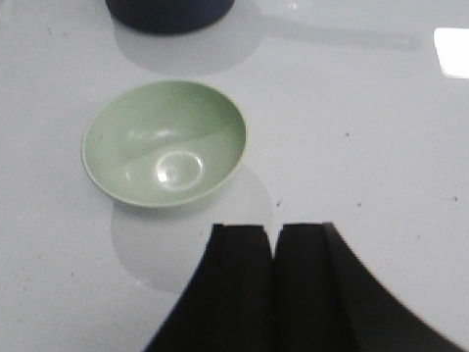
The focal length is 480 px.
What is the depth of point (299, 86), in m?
0.518
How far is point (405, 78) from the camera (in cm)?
52.9
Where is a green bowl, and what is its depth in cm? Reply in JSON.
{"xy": [165, 143], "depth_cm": 46.7}
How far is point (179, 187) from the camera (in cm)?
43.5
